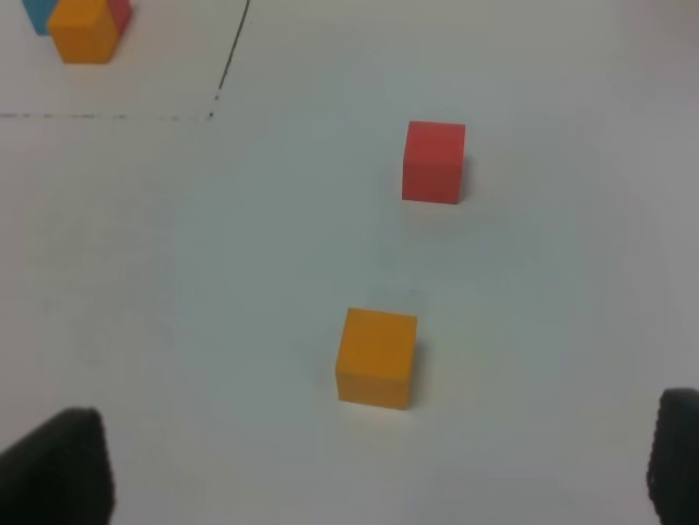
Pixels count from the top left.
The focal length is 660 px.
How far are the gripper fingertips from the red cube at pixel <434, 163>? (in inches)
13.5 in.
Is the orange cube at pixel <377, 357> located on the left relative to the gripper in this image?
No.
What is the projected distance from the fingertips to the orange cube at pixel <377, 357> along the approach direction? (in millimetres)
210 mm.
